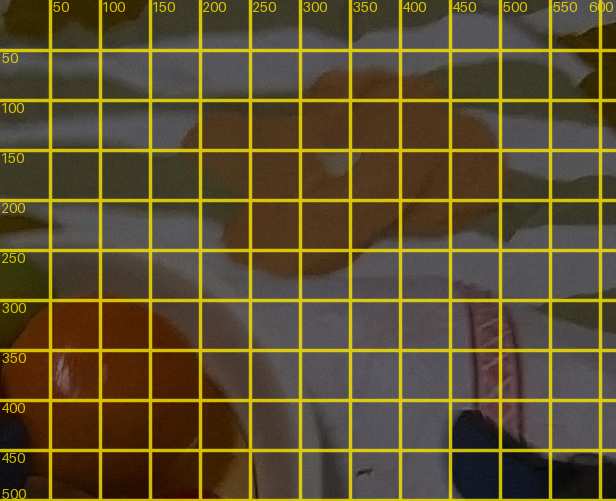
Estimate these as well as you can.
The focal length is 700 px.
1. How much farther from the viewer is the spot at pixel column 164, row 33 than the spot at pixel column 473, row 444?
I'd say 60.6 cm.
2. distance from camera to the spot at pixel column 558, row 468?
The camera is 9.8 cm from the spot at pixel column 558, row 468.
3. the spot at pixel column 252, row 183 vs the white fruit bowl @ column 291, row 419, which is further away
The spot at pixel column 252, row 183 is deeper.
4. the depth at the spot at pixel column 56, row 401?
Around 18.1 cm.
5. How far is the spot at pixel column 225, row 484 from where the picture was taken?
Around 20.7 cm.
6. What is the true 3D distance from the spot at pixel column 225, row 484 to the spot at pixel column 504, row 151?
It comes to 44.7 cm.
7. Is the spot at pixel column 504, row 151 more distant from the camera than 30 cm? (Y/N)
Y
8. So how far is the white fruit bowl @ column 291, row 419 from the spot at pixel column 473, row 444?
7.9 cm or so.
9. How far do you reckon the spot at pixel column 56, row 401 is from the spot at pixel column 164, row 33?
Just about 62.1 cm.
